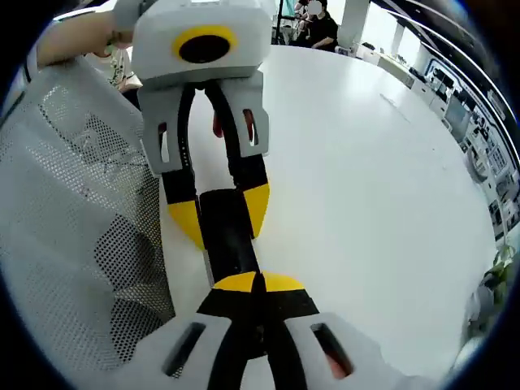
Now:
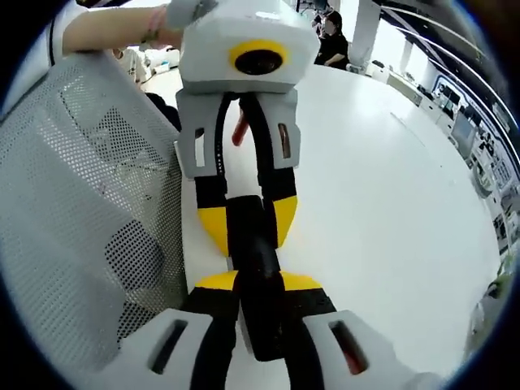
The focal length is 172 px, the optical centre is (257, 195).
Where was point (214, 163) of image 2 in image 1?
[178, 157]
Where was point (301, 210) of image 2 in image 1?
[278, 200]
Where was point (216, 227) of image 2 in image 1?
[188, 222]
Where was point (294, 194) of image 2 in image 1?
[265, 182]
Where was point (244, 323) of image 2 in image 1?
hidden
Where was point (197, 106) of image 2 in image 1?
[158, 101]
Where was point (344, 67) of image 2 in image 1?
[333, 50]
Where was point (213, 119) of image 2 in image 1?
[175, 113]
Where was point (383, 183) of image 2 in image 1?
[373, 169]
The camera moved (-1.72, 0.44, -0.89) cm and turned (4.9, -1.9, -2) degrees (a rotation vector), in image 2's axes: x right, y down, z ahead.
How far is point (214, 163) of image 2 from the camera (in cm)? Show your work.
Same point in image 1: (178, 157)
Lens distortion: too large to triangulate
Depth by eye ≈ 11.6 cm
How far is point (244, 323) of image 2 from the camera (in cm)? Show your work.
Same point in image 1: hidden, so can't triangulate
Depth by eye ≈ 10.8 cm
